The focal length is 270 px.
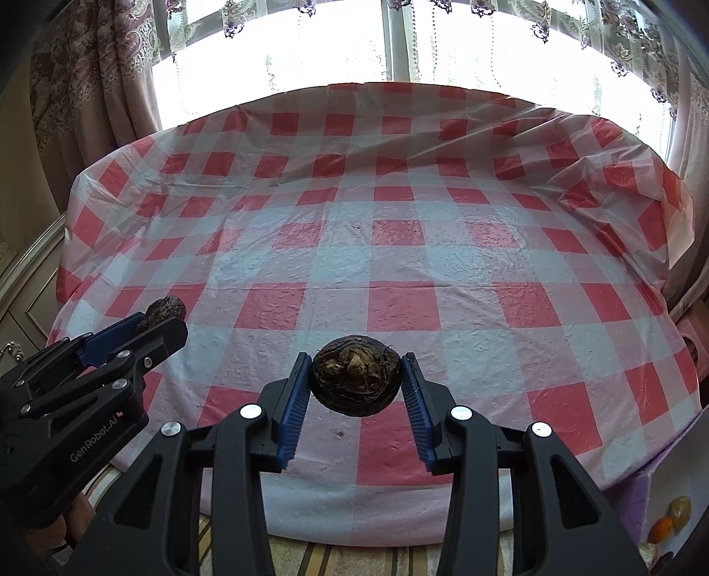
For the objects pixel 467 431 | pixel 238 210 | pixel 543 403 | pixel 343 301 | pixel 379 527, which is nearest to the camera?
pixel 467 431

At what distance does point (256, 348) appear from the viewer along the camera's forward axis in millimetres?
199

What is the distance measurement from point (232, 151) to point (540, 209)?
1.851 feet

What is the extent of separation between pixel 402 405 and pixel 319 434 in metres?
0.05

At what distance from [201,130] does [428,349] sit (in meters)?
0.61

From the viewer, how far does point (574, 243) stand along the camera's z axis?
0.884 ft

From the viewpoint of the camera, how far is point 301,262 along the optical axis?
0.895 feet

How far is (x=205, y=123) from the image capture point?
450mm

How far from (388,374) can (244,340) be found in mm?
143

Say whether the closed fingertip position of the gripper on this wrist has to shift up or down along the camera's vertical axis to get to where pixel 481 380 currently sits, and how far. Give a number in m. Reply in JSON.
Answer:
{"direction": "down", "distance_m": 0.022}

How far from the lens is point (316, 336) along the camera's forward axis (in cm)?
20.4

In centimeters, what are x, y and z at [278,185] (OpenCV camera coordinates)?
(-13.8, -19.1, 44.3)

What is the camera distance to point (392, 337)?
0.649 feet

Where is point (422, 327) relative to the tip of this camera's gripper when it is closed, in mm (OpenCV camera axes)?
(49, -11, 72)

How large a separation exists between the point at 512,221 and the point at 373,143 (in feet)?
0.95

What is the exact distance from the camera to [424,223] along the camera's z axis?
30.9 centimetres

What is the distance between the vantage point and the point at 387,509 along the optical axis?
0.11 m

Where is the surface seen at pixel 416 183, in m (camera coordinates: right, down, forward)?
(0.096, -0.176, 0.402)

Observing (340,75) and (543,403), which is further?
(340,75)

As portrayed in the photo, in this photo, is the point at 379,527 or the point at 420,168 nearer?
the point at 379,527

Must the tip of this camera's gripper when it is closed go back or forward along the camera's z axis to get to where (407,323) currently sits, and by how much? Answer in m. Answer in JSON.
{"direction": "forward", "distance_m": 0.076}

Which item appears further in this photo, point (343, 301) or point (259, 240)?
point (259, 240)

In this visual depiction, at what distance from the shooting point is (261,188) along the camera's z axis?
1.431ft

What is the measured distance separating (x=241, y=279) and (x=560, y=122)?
1.811 feet

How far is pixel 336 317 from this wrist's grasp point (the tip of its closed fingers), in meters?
0.09

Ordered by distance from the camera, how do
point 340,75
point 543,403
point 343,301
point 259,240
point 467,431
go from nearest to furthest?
1. point 467,431
2. point 543,403
3. point 343,301
4. point 259,240
5. point 340,75

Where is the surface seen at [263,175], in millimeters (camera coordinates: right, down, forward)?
(-172, -219, 451)
